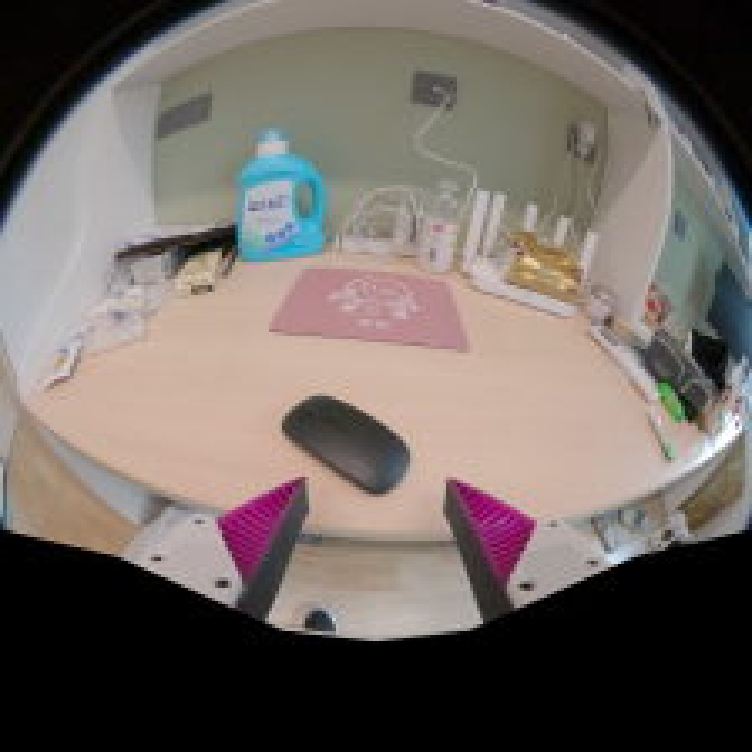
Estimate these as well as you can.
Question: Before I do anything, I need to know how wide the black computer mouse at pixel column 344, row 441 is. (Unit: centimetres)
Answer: 5.3 centimetres.

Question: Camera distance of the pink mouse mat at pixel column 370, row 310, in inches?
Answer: 16.1 inches.

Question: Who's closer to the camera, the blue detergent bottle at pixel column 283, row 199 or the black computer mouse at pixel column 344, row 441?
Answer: The black computer mouse.

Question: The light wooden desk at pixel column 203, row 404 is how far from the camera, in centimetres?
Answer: 25.9 centimetres.

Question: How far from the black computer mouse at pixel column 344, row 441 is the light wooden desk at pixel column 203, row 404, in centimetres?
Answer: 15.5 centimetres.

